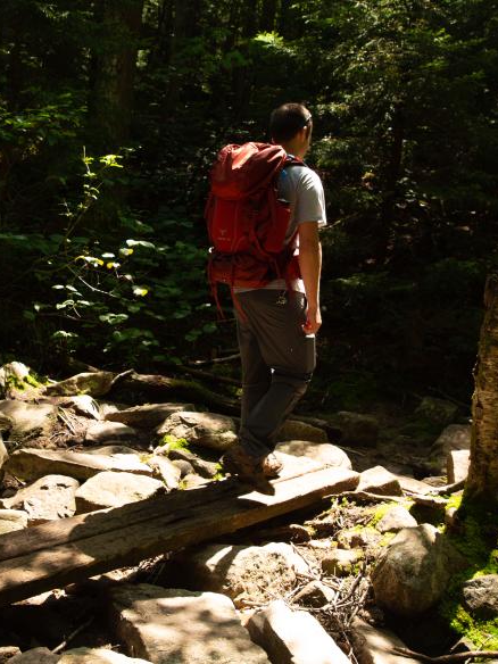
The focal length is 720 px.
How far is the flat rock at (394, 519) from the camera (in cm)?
420.7
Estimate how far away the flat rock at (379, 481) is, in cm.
478.1
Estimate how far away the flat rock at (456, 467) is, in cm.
510.7
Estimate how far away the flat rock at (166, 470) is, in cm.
528.1
